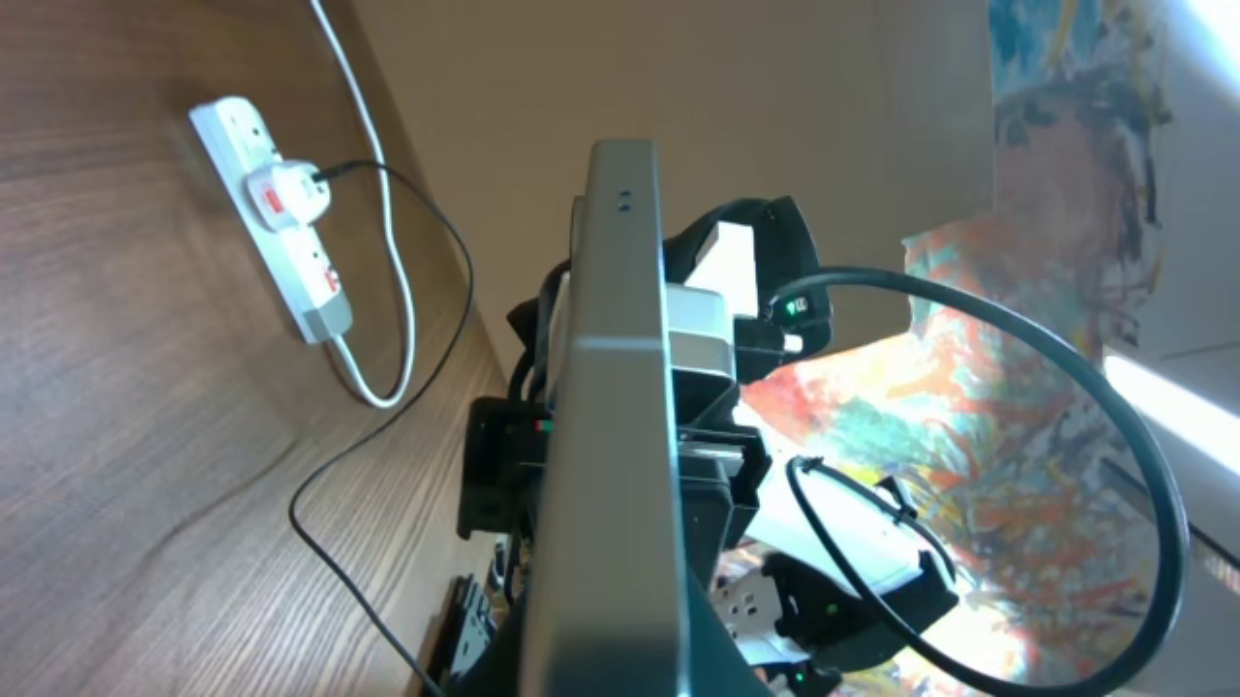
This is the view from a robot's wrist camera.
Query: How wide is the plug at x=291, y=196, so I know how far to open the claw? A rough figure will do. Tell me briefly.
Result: The span of the plug at x=291, y=196 from edge to edge is 5 centimeters.
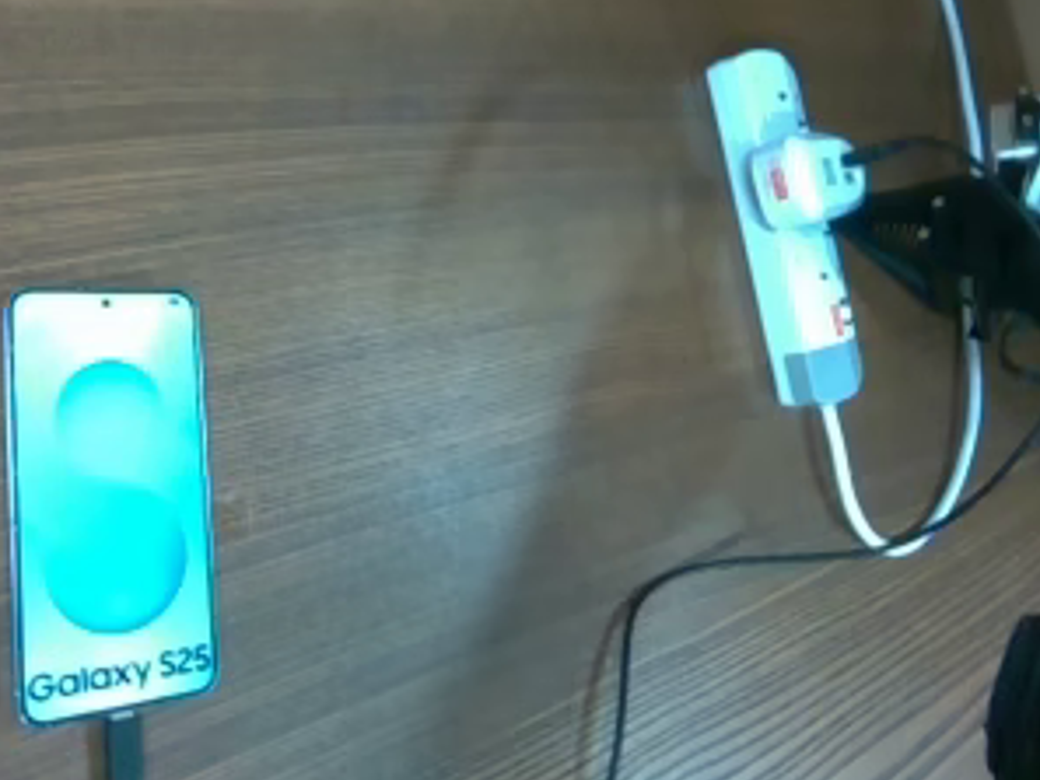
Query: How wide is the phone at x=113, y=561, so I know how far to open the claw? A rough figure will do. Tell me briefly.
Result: The span of the phone at x=113, y=561 from edge to edge is 7 centimeters.
